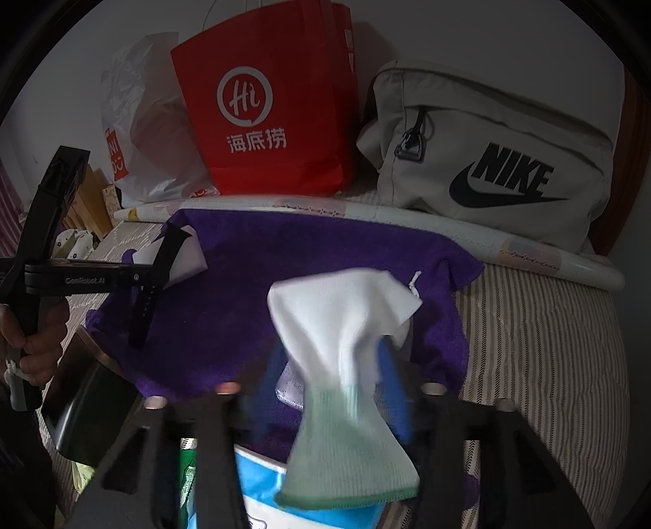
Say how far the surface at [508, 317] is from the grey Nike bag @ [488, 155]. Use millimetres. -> Roughly 158 mm.
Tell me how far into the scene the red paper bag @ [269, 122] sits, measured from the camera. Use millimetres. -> Roughly 261 mm.
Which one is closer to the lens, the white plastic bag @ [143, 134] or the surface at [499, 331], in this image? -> The surface at [499, 331].
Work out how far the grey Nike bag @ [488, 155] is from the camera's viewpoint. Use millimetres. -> Roughly 189 mm.
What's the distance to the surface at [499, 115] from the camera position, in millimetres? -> Roughly 171 mm.
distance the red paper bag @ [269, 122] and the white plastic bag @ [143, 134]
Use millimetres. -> Roughly 217 mm.
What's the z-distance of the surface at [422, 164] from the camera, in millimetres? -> Roughly 227 mm.
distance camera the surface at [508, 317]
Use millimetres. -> Roughly 191 mm.
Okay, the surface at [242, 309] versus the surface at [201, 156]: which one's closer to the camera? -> The surface at [242, 309].
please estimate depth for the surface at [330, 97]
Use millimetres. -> Roughly 224 mm.
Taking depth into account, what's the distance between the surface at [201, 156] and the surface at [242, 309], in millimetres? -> Roughly 305 mm.
